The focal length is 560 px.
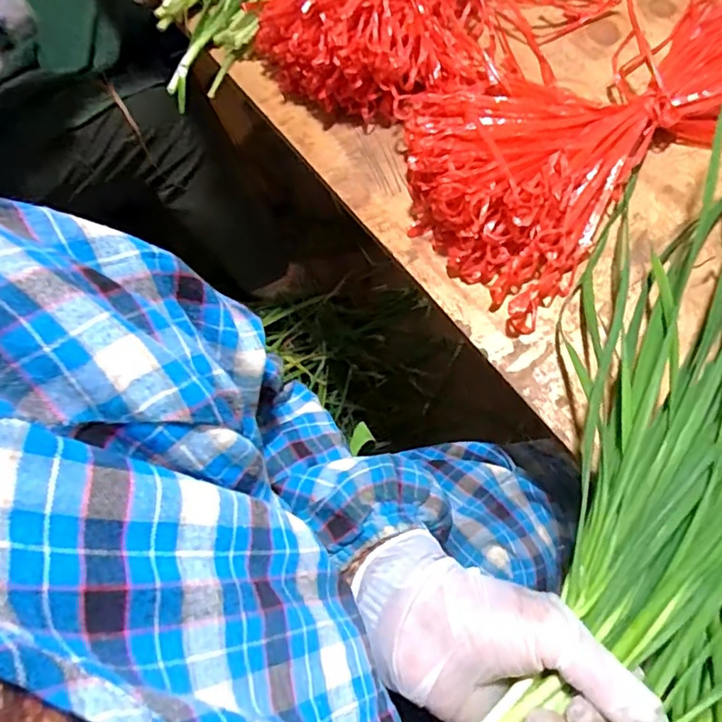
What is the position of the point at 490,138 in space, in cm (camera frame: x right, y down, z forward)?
(9.9, -16.7, 40.0)

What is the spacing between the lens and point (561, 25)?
0.483 metres

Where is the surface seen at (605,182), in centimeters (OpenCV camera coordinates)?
(18.5, -13.5, 39.3)

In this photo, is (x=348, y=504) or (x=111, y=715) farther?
(x=348, y=504)

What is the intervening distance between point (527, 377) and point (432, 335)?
67.7 centimetres

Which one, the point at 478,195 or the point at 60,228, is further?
the point at 478,195

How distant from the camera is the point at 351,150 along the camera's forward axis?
48.1 cm

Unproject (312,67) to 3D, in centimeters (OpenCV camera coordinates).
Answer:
(-3.5, -23.8, 44.8)

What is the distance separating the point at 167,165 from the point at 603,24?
1.920 feet

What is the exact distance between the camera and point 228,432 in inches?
8.49

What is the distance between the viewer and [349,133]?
0.487m

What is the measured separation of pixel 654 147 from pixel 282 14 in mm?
325

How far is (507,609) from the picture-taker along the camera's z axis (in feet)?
0.845

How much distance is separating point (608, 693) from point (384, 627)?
101mm

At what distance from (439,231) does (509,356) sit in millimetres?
117

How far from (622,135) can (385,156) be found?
0.632 feet

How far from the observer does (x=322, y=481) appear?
310mm

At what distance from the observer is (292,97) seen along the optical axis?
507 mm

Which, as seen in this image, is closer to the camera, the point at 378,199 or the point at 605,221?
the point at 605,221

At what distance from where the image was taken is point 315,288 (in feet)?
3.430

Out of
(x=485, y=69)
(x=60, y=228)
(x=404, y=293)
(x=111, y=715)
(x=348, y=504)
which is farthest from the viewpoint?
(x=404, y=293)

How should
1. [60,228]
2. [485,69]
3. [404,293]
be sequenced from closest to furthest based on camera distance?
[60,228]
[485,69]
[404,293]

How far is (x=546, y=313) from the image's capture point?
39.1cm
